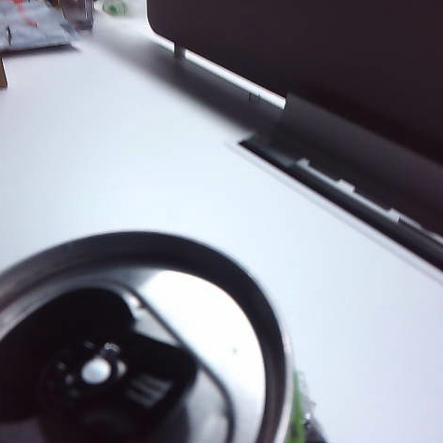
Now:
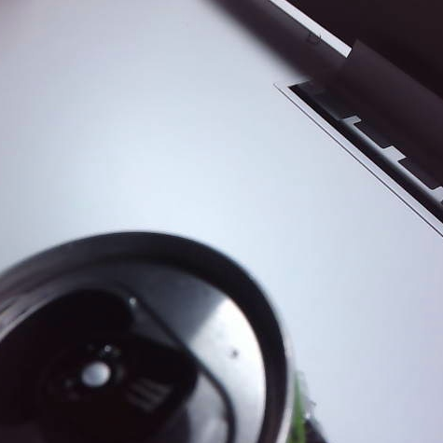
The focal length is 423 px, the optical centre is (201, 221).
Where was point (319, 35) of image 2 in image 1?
[257, 95]
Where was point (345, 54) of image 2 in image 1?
[282, 106]
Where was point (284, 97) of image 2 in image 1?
[236, 151]
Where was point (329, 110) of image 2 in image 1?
[279, 156]
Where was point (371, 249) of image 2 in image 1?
[337, 275]
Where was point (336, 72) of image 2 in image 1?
[276, 123]
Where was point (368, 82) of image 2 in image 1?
[308, 127]
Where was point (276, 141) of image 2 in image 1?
[234, 193]
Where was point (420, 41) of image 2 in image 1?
[343, 84]
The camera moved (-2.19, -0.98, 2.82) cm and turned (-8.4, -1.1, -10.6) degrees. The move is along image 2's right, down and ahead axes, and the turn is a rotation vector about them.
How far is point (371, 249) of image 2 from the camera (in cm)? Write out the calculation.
Same point in image 1: (337, 275)
Lens distortion: small
With the camera's turn undone = (337, 275) rotated by (8.4, 1.1, 10.6) degrees = (338, 238)
Disparity in x = 338 - 371 = -33 px
Pixels from centre = 338 - 201 = 137 px
Depth = (focal length × move right - pixels from centre × move ahead) / disparity = (423 × (-2.19) - 137 × 2.82) / (-33) = (-926.37 - 386.34) / (-33) = -1312.71 / (-33) = 39.8 cm
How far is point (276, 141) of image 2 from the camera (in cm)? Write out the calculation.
Same point in image 1: (234, 193)
Lens distortion: small
With the camera's turn undone = (234, 193) rotated by (8.4, 1.1, 10.6) degrees = (253, 137)
Disparity in x = 253 - 276 = -23 px
Pixels from centre = 253 - 201 = 52 px
Depth = (focal length × move right - pixels from centre × move ahead) / disparity = (423 × (-2.19) - 52 × 2.82) / (-23) = (-926.37 - 146.64) / (-23) = -1073.01 / (-23) = 46.7 cm
